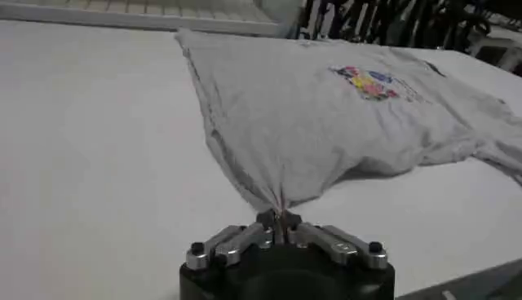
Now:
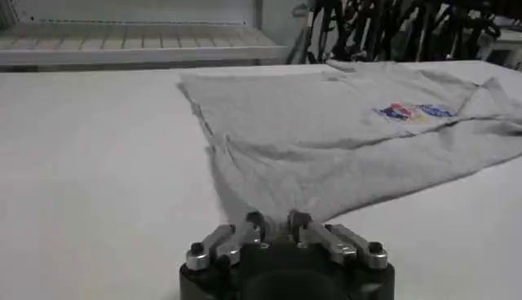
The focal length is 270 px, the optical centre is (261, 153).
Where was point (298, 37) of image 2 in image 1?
[296, 18]
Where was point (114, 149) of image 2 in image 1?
[116, 88]
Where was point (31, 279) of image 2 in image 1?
[56, 160]
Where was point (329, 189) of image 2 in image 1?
[284, 130]
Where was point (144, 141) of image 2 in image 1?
[141, 85]
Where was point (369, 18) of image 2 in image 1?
[366, 3]
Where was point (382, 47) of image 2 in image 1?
[376, 34]
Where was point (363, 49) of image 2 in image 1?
[358, 34]
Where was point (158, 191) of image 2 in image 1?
[150, 119]
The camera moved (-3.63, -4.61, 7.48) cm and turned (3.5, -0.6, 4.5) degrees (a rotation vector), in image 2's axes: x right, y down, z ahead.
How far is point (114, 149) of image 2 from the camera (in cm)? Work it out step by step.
In image 1: (116, 88)
Lens distortion: small
Without the rotation = (116, 88) rotated by (-3.5, 0.6, -4.5) degrees = (117, 117)
Parallax in y = 117 - 149 = -32 px
Pixels from centre = 117 - 153 = -36 px
Depth = (focal length * move down - pixels from centre * move ahead) / parallax = (270 * (-4.61) - (-36) * 7.48) / (-32) = (-1244.7 - (-269.28)) / (-32) = -975.42 / (-32) = 30.5 cm
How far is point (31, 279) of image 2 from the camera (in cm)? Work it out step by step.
In image 1: (56, 160)
Lens distortion: small
Without the rotation = (56, 160) rotated by (-3.5, 0.6, -4.5) degrees = (61, 192)
Parallax in y = 192 - 279 = -87 px
Pixels from centre = 192 - 153 = 39 px
Depth = (focal length * move down - pixels from centre * move ahead) / parallax = (270 * (-4.61) - 39 * 7.48) / (-87) = (-1244.7 - 291.72) / (-87) = -1536.42 / (-87) = 17.7 cm
